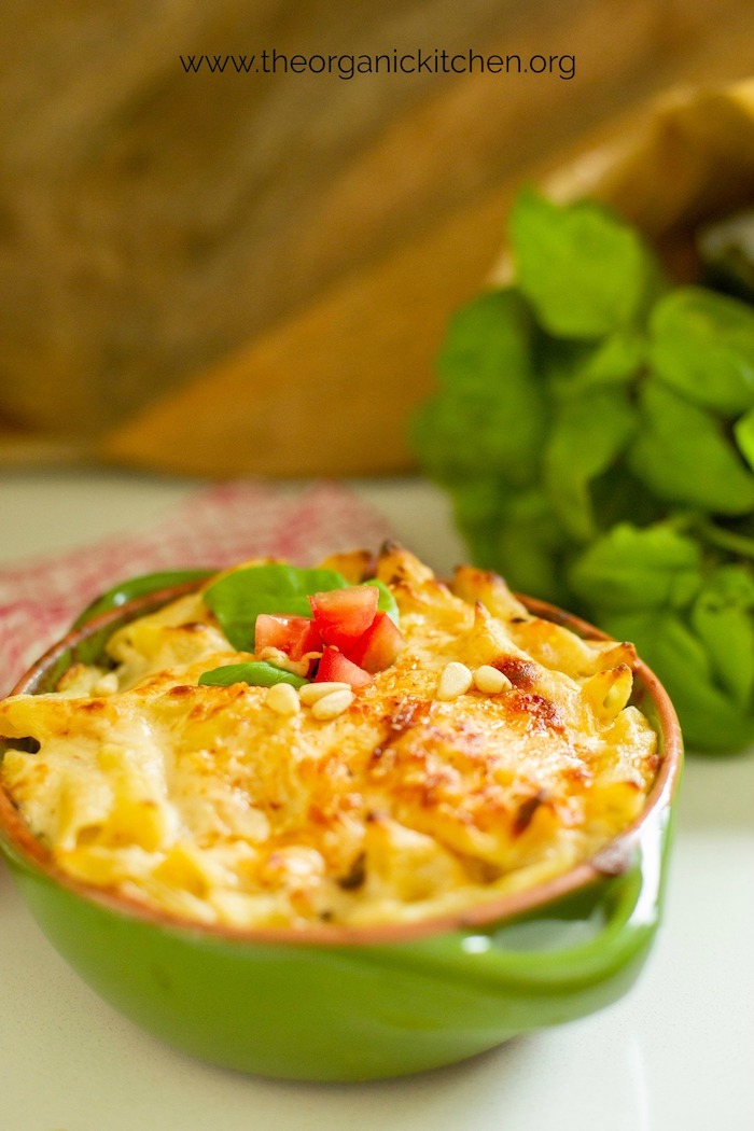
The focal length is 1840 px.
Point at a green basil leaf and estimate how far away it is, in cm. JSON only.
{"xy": [483, 398], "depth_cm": 58.1}
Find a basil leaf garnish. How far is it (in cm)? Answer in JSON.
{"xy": [265, 596], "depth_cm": 44.6}
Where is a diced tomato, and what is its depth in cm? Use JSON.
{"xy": [345, 613], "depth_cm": 42.6}
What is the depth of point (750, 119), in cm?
56.7
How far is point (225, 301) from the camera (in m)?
0.741
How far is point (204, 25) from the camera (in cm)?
67.4
